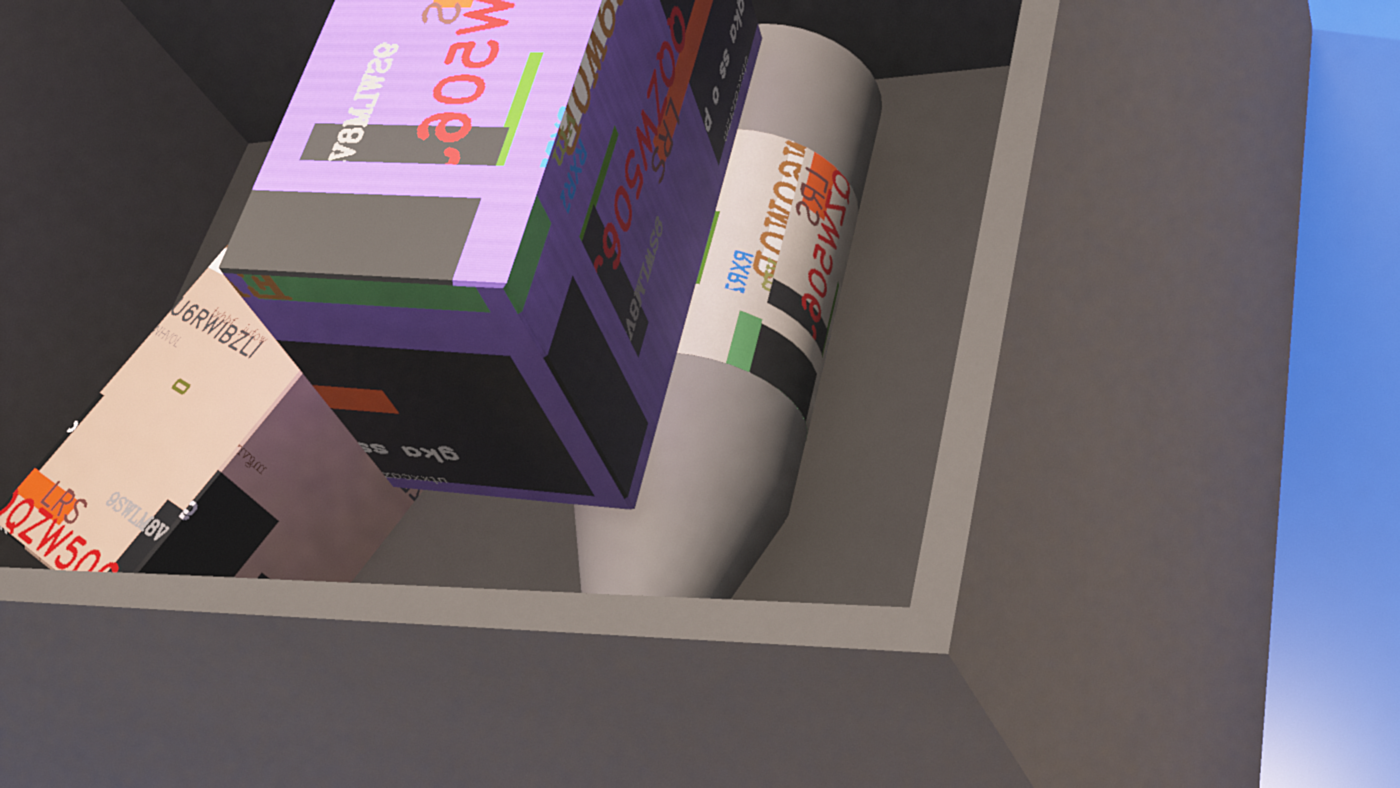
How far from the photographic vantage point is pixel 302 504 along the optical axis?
0.491 m

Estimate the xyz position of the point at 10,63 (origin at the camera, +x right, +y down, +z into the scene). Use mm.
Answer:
(-229, -110, 561)

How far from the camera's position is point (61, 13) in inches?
22.85

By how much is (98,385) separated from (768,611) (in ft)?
1.496

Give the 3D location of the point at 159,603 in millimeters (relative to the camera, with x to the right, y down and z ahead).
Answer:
(-74, 29, 233)

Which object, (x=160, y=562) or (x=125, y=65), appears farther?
(x=125, y=65)

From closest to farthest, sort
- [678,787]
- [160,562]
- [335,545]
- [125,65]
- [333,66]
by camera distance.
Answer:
1. [678,787]
2. [333,66]
3. [160,562]
4. [335,545]
5. [125,65]

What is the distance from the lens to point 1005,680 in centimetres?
20.1

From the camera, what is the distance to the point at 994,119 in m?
0.519

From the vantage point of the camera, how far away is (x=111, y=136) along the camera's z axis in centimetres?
60.0

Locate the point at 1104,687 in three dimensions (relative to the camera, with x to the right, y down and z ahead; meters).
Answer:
(0.059, 0.043, 0.247)

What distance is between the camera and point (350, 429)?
16.10 inches

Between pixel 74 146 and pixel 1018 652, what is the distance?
0.471m

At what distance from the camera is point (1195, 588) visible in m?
0.313

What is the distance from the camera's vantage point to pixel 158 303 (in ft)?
2.032

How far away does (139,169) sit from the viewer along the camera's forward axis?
2.008 ft

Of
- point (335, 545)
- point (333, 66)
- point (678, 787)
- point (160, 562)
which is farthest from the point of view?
point (335, 545)

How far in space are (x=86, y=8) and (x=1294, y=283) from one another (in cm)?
41.2

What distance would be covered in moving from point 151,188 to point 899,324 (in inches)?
11.53

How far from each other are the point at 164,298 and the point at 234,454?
177mm

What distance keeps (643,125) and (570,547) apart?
0.143m

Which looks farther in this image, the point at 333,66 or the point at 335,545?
the point at 335,545
